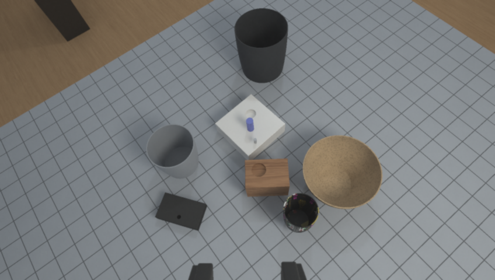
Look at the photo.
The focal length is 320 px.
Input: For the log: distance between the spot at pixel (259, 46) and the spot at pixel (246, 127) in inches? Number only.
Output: 7.3
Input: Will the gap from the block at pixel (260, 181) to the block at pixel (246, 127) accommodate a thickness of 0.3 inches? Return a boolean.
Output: true
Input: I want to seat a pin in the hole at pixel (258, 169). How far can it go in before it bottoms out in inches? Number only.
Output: 0.2
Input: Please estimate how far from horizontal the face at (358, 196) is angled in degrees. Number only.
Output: 57
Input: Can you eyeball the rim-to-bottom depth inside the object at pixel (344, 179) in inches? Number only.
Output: 2.2
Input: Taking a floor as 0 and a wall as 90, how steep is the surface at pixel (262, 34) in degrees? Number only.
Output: 87
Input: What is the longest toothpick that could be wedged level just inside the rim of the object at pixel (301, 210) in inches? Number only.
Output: 1.7
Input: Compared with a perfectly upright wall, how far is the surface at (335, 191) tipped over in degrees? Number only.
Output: 90
